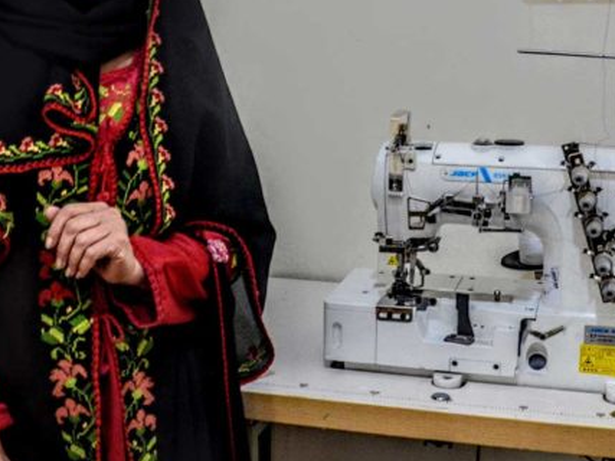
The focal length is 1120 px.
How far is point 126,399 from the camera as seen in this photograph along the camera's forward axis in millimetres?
1406

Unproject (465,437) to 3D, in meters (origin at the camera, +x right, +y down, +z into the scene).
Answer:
(0.22, 0.28, 1.54)

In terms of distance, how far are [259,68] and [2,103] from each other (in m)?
0.81

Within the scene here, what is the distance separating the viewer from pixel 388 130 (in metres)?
2.05

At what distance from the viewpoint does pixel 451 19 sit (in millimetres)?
1964

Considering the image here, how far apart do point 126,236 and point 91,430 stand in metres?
0.25

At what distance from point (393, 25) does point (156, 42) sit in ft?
2.37

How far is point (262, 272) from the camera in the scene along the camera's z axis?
1512mm

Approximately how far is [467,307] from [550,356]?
14cm

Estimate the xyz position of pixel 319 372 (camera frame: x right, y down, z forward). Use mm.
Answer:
(18, 208, 1657)

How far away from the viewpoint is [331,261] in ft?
6.99

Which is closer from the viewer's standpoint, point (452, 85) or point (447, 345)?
point (447, 345)

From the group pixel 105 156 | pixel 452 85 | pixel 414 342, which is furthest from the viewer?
pixel 452 85

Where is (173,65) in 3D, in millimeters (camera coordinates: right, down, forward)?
(-165, -204, 1375)

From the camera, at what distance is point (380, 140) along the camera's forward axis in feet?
6.68

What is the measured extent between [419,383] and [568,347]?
217 mm

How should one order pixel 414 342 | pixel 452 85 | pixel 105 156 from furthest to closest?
1. pixel 452 85
2. pixel 414 342
3. pixel 105 156

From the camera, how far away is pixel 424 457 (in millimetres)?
2213

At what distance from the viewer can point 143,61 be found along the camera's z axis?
4.48 ft

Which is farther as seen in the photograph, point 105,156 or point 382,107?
point 382,107

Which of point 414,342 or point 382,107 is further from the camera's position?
point 382,107

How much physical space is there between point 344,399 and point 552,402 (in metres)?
0.29

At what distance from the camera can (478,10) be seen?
6.40 feet
